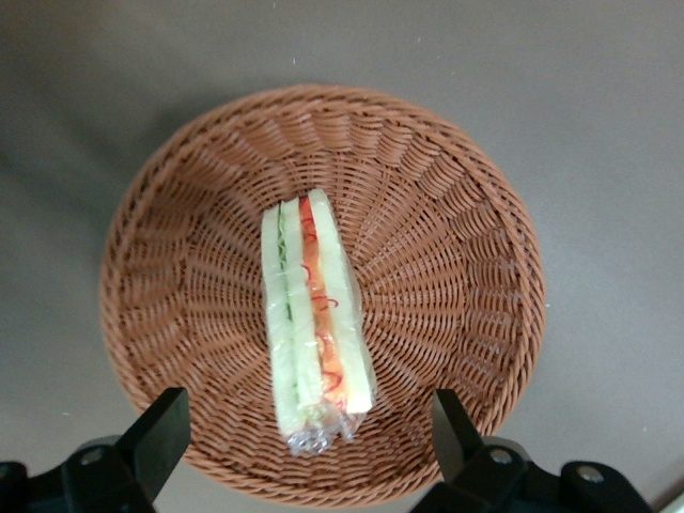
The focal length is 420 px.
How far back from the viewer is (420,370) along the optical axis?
32.2cm

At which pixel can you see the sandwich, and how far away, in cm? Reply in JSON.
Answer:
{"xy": [313, 321], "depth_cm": 22.5}

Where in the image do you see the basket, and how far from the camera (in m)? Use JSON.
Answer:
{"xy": [449, 246], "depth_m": 0.305}

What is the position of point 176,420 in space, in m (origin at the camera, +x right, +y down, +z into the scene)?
(-0.056, 0.053, 0.138)

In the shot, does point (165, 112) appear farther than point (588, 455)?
No

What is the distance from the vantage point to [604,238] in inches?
12.54

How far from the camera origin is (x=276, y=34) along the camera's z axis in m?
0.286

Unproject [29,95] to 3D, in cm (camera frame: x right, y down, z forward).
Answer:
(-22.4, -11.8, 29.4)

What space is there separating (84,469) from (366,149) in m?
0.236

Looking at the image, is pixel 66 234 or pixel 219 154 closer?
pixel 219 154

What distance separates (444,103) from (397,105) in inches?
2.66

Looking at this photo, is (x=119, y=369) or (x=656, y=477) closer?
(x=119, y=369)

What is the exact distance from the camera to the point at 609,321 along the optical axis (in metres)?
0.333

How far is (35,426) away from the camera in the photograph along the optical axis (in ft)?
1.152

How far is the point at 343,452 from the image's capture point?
1.056 ft

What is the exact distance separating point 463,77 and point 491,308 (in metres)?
0.165

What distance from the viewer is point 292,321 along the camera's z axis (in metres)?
0.229

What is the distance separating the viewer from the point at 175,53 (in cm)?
28.8

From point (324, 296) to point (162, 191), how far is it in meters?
0.126
